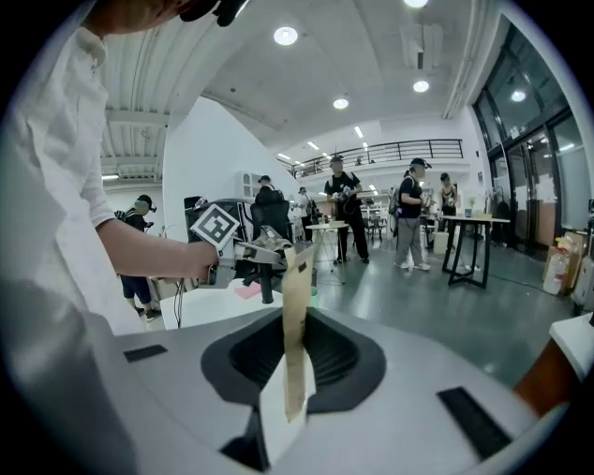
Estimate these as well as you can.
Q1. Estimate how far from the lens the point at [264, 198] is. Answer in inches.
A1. 68.7 in.

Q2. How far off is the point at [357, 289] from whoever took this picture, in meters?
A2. 1.402 m.

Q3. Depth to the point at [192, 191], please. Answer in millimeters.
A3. 2110 mm.

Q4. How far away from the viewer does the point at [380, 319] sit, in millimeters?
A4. 911 mm.

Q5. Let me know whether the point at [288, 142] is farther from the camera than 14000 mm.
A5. No.

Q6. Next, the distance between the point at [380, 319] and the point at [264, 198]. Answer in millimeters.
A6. 1763 mm.

